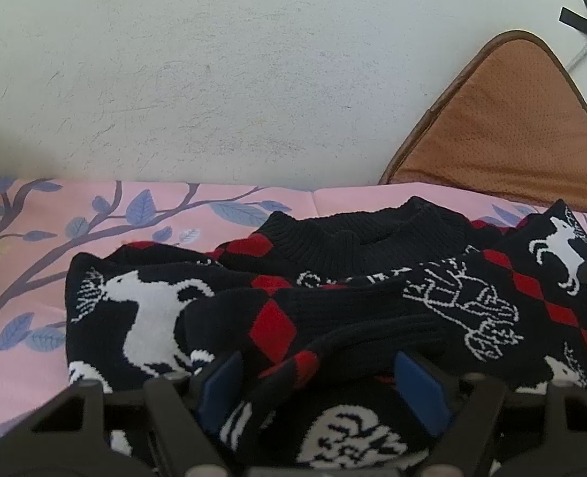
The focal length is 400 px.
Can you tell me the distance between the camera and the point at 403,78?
0.348 m

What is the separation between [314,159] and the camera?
0.378 meters

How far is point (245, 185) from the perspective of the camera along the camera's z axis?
1.231 ft

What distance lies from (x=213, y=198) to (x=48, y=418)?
279 millimetres

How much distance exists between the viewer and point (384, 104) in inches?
14.18

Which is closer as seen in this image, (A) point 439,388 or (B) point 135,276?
(A) point 439,388

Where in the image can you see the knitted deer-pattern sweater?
[367,304]

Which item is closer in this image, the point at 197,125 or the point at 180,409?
the point at 180,409

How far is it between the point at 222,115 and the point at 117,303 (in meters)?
0.205

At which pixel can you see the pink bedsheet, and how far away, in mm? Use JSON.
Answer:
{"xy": [20, 229], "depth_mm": 260}

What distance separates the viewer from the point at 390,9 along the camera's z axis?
0.307 metres

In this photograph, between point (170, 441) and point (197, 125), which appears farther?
point (197, 125)

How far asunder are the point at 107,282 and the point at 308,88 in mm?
237

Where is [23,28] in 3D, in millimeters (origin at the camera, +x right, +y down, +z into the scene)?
(-227, -178, 243)

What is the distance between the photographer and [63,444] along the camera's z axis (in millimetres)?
63

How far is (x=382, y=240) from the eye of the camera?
298mm

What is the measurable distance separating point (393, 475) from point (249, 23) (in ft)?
1.063

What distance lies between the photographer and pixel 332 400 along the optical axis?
14.4cm

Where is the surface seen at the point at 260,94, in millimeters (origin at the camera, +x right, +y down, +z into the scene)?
(-30, -124, 331)
